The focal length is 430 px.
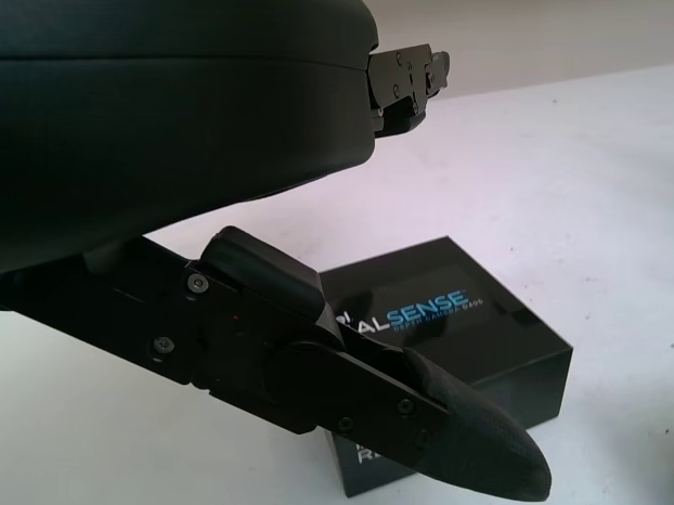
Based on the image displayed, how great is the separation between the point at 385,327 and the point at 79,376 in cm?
15.0

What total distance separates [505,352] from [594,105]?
29.9 centimetres

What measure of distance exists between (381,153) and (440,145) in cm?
4.7

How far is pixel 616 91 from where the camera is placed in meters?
0.36

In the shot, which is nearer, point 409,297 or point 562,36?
point 409,297

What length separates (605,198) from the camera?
252 millimetres

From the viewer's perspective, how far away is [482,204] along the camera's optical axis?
267mm

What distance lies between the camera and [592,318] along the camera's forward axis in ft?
0.62

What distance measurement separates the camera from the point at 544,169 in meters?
0.29

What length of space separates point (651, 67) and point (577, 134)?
15.9 centimetres

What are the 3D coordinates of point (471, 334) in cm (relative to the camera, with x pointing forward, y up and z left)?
(15.3, -3.0, -4.9)

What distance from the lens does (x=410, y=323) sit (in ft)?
0.53

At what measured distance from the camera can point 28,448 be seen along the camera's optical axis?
17.7cm

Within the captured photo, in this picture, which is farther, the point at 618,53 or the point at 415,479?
the point at 618,53

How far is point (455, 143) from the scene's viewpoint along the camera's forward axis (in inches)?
13.23

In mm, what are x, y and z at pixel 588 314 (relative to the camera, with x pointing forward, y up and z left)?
(192, -28, -114)

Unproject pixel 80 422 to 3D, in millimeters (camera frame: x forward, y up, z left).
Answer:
(183, -74, 111)

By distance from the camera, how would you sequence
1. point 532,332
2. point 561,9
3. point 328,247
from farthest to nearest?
point 561,9 > point 328,247 > point 532,332

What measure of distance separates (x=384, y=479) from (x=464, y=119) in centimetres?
30.6

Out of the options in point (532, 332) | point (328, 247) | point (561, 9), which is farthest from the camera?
point (561, 9)

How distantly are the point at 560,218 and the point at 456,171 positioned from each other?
82 mm

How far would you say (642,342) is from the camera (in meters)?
0.18

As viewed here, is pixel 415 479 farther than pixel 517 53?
No
